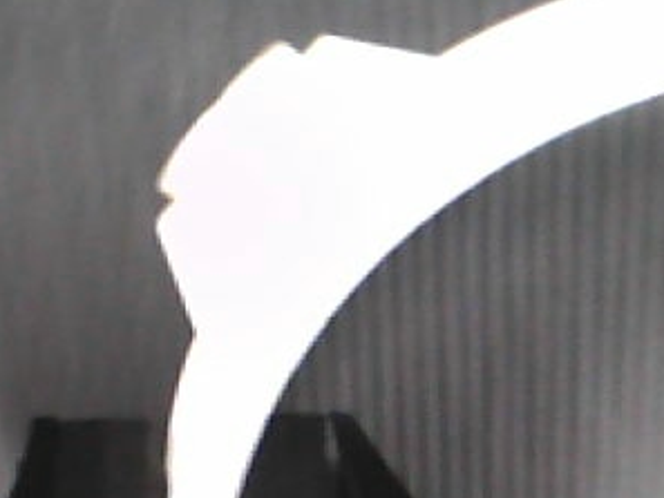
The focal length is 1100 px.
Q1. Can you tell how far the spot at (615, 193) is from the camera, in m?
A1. Approximately 0.127 m.

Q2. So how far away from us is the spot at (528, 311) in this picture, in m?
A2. Approximately 0.131 m.

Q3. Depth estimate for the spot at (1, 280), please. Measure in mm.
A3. Approximately 127 mm.

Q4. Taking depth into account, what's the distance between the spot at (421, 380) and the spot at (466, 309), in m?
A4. Approximately 0.010 m.

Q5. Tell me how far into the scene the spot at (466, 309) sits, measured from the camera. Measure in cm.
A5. Approximately 13.2 cm.

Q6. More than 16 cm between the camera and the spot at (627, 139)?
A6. No.

